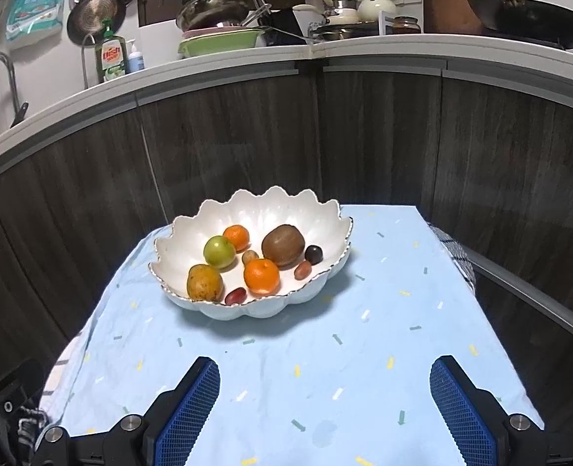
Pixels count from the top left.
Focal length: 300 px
What distance is the bowl seen at (x=181, y=231) from the camera at? Tell me briefly.
Answer:
Maybe 0.47 meters.
How far into the scene is point (x=303, y=78), counting from the camera? Tell me briefly.
Answer:
Roughly 0.72 meters.
whats closer to the camera point (x=223, y=425) or point (x=146, y=290)
Tell me briefly.
Answer:
It looks like point (x=223, y=425) is nearer.
Which one is deeper in the image, point (x=91, y=319) or point (x=125, y=114)? Tell me briefly.
Answer:
Point (x=125, y=114) is the more distant one.
What distance separates point (x=203, y=70) from the camera? Tell me briefly.
Answer:
0.58 meters, roughly.
How far does the camera sit from point (x=213, y=353)? Tell me briefly.
Answer:
It's about 0.32 meters away.
How far do you reckon point (x=213, y=353) is from point (x=91, y=319)? Tell me briefly.
Answer:
The distance is about 0.23 meters.
